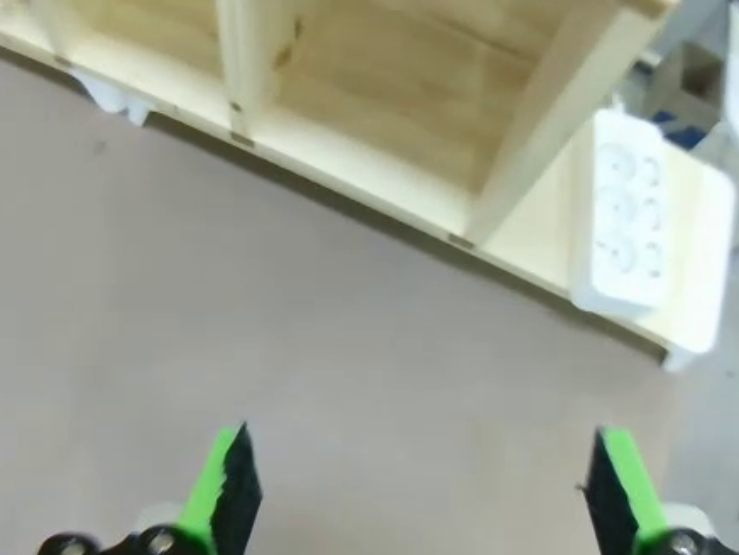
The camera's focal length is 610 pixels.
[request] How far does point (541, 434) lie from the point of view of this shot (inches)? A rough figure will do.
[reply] About 19 in.
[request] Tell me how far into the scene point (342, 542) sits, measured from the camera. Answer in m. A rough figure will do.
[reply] It's 0.45 m away.
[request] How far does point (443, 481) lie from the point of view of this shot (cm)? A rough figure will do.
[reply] Roughly 47 cm.
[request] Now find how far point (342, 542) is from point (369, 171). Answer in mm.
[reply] Just about 289 mm.
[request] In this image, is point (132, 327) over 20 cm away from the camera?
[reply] yes
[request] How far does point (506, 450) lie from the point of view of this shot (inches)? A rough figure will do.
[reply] Close to 19 in.
